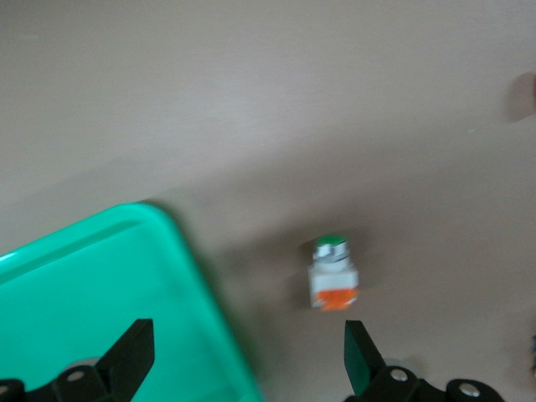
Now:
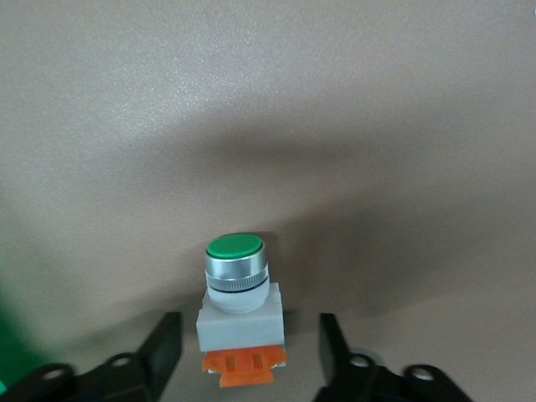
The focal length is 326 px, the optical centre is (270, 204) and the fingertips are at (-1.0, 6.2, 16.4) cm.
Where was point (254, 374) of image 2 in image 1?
[338, 304]
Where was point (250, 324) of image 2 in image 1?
[338, 278]
